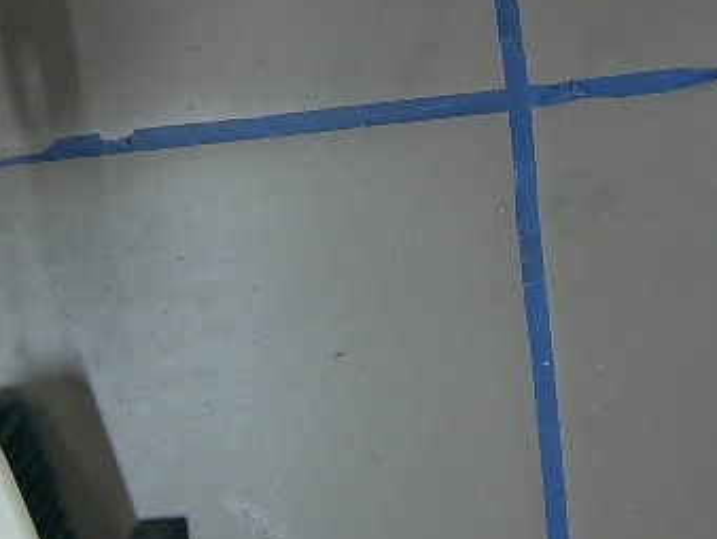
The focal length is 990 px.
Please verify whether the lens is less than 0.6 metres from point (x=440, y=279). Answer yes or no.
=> yes
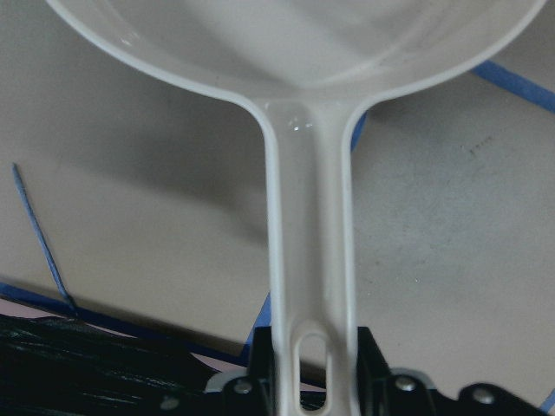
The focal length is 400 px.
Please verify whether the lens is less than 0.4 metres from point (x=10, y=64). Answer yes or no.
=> yes
